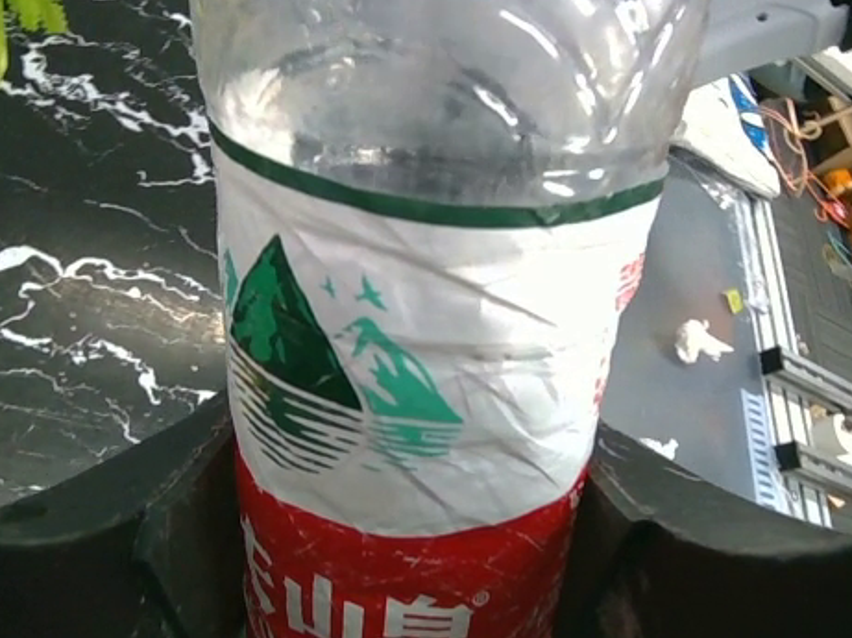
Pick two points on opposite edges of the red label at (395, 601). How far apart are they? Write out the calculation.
True span ≈ 2.1 cm
Opposite edges: (245, 589), (550, 614)
Span in the image = √((550 − 245)² + (614 − 589)²) = 306 px
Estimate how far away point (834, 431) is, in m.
0.81
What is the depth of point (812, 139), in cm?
324.3
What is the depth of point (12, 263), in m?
0.42
